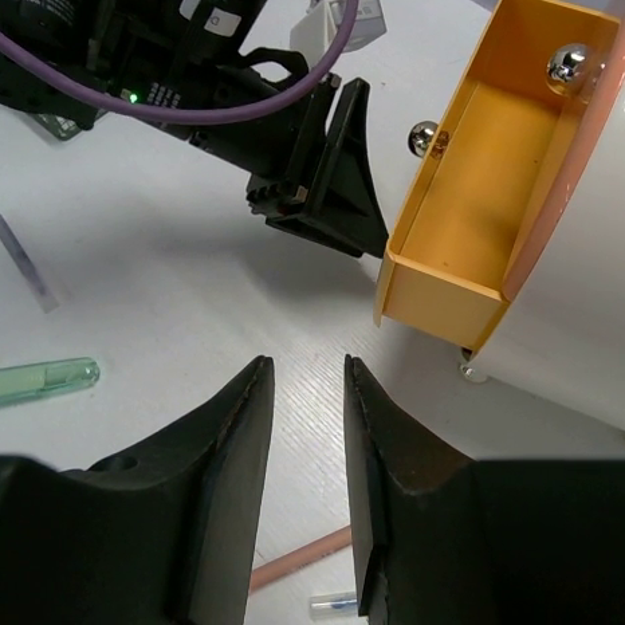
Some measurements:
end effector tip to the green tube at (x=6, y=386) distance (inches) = 13.4
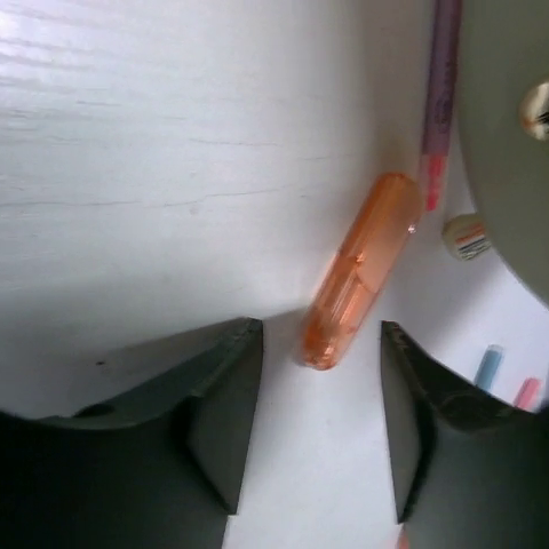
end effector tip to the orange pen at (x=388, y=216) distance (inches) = 2.3
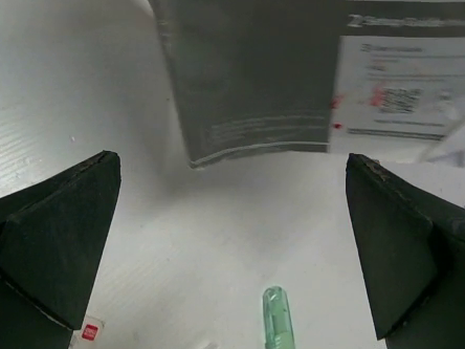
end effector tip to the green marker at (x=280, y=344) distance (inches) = 10.6
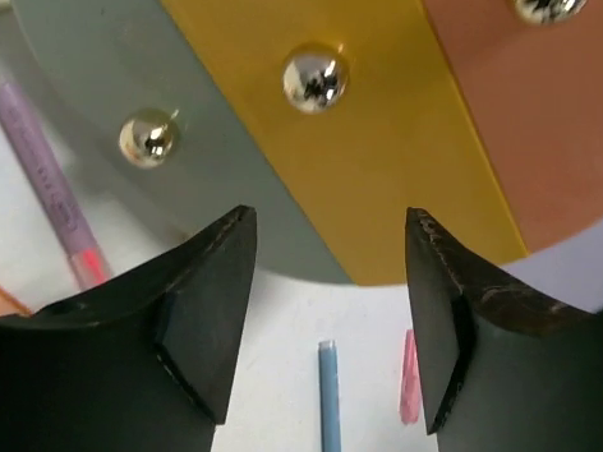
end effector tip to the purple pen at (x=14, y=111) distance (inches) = 5.9
